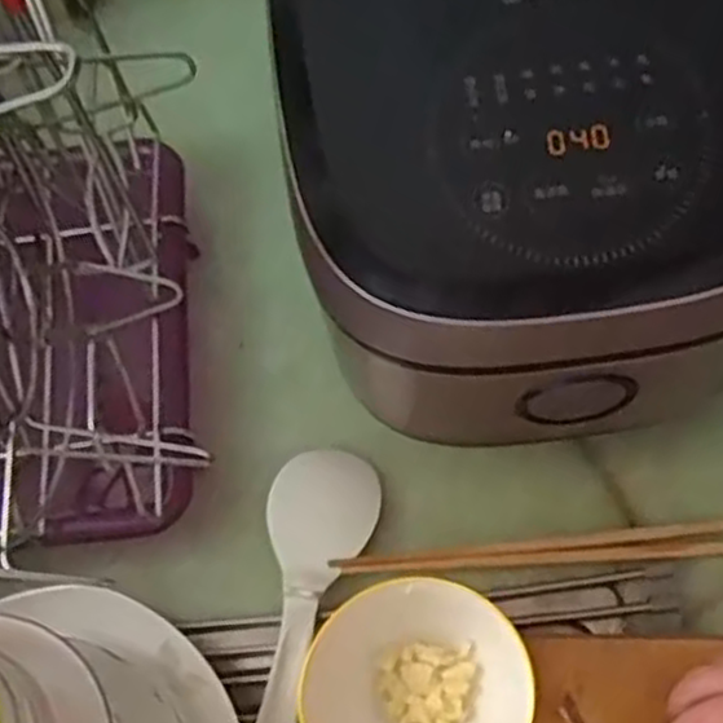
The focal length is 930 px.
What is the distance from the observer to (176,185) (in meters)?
0.634

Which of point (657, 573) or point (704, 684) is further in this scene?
point (657, 573)

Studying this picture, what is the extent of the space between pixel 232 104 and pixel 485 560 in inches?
15.89

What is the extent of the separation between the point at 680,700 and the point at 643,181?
0.260m

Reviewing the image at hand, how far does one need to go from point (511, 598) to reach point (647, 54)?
304mm

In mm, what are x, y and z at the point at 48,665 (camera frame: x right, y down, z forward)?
(-165, 162, 496)

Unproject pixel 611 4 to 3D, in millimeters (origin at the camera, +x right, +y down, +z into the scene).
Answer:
(115, -163, 432)

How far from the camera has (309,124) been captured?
0.421m

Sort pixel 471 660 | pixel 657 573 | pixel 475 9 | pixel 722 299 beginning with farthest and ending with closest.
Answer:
pixel 657 573, pixel 471 660, pixel 475 9, pixel 722 299

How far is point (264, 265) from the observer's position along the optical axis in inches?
26.45

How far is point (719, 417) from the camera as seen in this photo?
0.582m

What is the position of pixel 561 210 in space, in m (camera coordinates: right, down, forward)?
(0.086, -0.064, 0.397)

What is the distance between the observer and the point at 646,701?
484mm

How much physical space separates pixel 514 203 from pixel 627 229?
50 millimetres

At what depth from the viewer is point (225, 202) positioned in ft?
2.329

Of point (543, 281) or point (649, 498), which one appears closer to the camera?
point (543, 281)

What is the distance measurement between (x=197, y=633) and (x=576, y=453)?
0.257 metres

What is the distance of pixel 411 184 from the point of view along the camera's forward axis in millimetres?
410

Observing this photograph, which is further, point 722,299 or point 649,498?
point 649,498

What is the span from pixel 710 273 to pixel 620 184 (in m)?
0.054

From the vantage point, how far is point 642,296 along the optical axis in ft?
1.282

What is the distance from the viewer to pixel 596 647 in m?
0.498

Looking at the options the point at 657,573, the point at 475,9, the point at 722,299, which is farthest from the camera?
the point at 657,573
